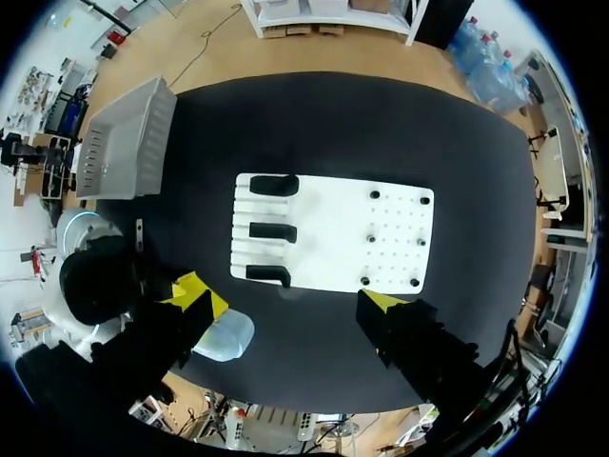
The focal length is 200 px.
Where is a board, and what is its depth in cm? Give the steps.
Location: (333, 205)
Endpoints: (326, 289), (336, 177)
Size in pixels = √((336 − 326)² + (289 − 177)²) = 112 px
Real size ≈ 15.7 cm
Distance = focal length × real size ÷ size in pixels = 200 × 15.7 ÷ 112 = 28.0 cm
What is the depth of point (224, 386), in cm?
32.1
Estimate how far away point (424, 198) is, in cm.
24.1
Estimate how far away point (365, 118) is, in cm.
26.1
